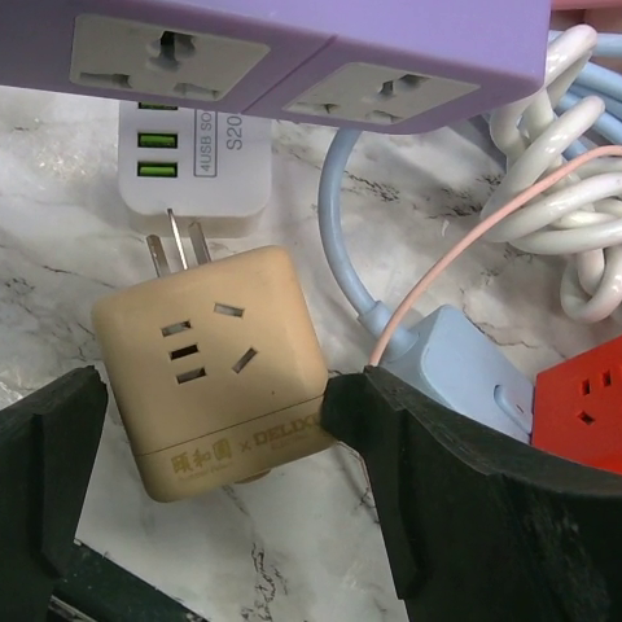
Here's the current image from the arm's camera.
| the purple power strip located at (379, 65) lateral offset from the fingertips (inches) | right by 1.2 |
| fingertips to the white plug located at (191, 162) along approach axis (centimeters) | 5.9 |
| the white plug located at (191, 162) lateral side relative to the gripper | left |
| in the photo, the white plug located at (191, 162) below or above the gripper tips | above |
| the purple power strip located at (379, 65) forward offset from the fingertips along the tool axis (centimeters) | 1.6 |
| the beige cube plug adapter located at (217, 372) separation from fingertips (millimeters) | 19 |
